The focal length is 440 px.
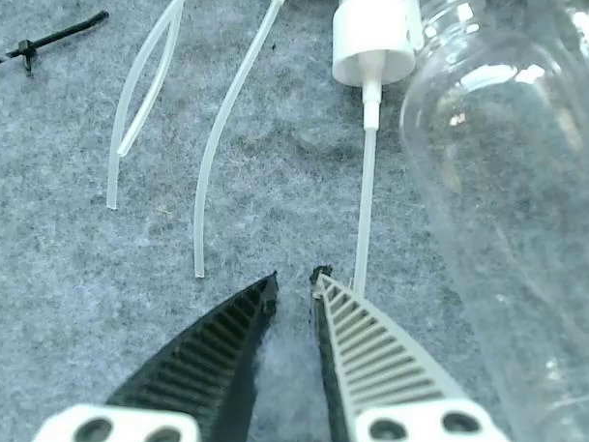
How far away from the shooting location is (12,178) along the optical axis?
0.533ft

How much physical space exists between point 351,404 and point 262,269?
6.1 centimetres

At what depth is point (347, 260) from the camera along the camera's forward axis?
0.439 feet

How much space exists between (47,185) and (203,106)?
0.066 metres

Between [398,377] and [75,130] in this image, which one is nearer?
[398,377]

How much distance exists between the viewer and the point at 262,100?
0.464 feet

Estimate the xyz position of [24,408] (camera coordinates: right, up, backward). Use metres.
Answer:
(-0.097, -0.068, -0.156)

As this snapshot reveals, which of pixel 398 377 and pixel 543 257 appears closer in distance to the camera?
pixel 398 377

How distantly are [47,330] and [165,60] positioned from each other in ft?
0.342

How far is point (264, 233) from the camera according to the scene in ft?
0.458

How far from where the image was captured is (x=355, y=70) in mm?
120

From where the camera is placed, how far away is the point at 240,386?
0.315 ft

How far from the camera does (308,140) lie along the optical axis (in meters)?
0.138

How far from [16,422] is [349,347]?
13.4 centimetres

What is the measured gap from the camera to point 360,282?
133 mm

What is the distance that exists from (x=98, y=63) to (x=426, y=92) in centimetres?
11.5

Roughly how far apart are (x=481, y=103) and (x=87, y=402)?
0.157 metres

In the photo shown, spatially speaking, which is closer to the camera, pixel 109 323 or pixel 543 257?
pixel 543 257

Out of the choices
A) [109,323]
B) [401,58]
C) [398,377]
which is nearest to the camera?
[398,377]

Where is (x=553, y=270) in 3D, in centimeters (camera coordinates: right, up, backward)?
(7.1, -1.4, -12.2)

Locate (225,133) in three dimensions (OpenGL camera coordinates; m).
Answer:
(-0.023, 0.029, -0.144)

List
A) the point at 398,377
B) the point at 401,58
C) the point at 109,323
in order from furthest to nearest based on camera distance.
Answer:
the point at 109,323
the point at 401,58
the point at 398,377

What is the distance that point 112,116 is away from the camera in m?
0.154
